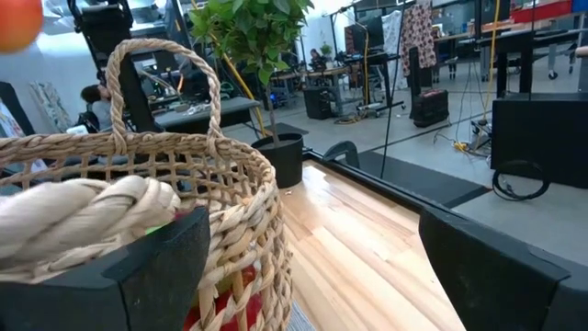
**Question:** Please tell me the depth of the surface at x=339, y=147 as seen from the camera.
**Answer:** 77.6 centimetres

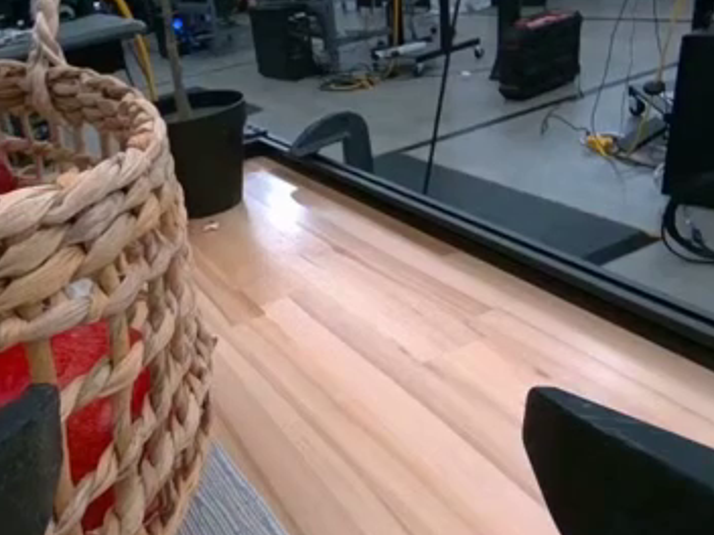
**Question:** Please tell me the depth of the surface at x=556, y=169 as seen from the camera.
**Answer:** 322.9 centimetres

